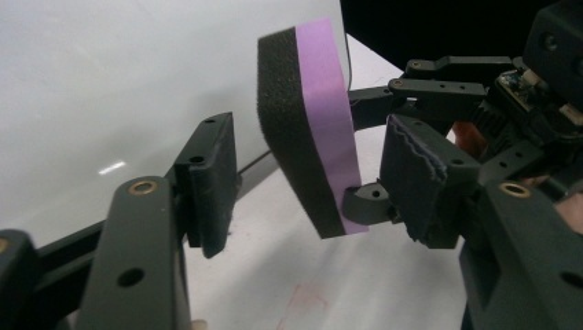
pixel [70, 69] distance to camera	129 millimeters
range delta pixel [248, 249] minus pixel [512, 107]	61 millimeters
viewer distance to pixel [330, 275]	220 millimeters
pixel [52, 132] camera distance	126 millimeters
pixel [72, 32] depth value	128 millimeters
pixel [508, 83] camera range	155 millimeters
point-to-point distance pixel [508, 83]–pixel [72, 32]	210 millimeters
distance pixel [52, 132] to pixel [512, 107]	214 millimeters
